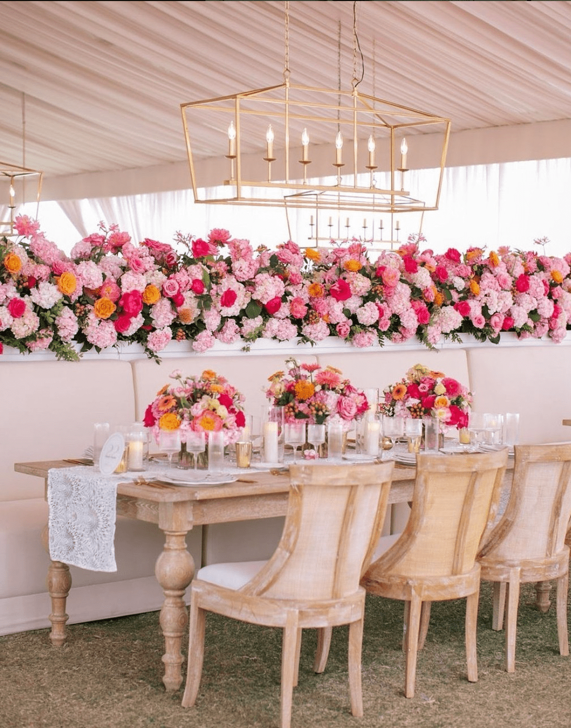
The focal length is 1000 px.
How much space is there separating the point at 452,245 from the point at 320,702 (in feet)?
26.2

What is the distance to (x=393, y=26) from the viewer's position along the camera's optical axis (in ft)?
23.5

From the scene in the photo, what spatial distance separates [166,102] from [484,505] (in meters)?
7.61

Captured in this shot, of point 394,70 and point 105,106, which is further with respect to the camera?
point 105,106

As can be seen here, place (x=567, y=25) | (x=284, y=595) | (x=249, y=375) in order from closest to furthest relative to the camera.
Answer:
1. (x=284, y=595)
2. (x=249, y=375)
3. (x=567, y=25)

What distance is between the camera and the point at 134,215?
14008 millimetres

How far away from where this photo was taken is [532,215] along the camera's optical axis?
33.3 feet

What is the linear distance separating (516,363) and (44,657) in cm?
397

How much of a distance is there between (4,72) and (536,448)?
27.2ft

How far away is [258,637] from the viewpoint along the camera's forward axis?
156 inches

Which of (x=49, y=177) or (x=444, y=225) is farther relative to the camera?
(x=49, y=177)

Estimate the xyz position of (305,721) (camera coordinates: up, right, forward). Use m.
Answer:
(-1.11, 0.06, 3.11)

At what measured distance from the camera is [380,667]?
11.9 ft

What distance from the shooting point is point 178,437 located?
357cm

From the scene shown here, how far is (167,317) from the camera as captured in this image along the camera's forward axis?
5.04 metres

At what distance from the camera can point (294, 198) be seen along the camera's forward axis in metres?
7.96

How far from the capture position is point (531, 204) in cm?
1016

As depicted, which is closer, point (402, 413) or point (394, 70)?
point (402, 413)

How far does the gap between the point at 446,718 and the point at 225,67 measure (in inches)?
256

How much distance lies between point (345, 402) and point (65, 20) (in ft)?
17.7

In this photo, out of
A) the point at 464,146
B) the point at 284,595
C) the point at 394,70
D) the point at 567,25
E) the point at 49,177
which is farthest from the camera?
the point at 49,177

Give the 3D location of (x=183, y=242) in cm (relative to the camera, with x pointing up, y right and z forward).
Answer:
(62, -52, 514)

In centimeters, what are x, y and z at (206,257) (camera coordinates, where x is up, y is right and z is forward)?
(56, -41, 521)
